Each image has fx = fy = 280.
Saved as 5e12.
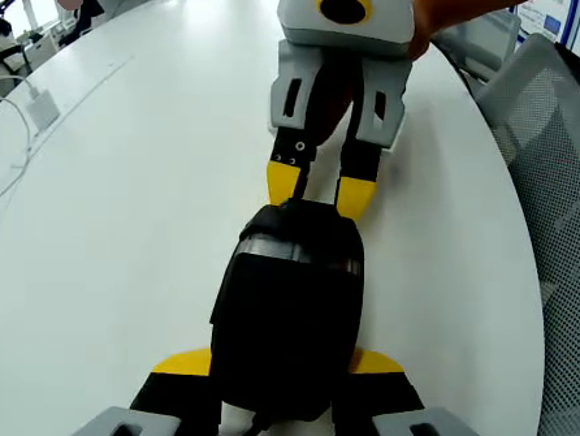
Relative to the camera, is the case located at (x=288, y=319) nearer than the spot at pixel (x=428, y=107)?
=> Yes
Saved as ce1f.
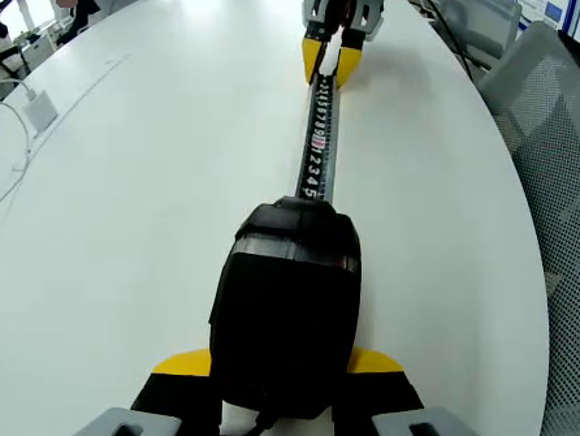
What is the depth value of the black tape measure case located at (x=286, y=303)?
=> About 7.1 cm
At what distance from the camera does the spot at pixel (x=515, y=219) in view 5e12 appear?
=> About 20.1 cm
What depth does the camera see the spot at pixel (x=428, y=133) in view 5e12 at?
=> About 25.8 cm
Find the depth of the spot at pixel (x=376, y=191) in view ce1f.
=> About 20.5 cm
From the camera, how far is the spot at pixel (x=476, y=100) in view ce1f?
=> About 27.8 cm
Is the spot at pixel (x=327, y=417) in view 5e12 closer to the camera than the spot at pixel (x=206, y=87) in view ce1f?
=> Yes
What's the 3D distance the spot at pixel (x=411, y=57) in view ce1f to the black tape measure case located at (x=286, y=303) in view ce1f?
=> About 41.7 cm
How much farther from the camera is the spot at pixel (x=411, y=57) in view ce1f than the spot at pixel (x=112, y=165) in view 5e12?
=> 10.4 cm
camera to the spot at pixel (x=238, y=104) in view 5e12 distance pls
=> About 28.0 cm
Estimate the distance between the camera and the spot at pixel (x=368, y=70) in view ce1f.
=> About 30.3 cm
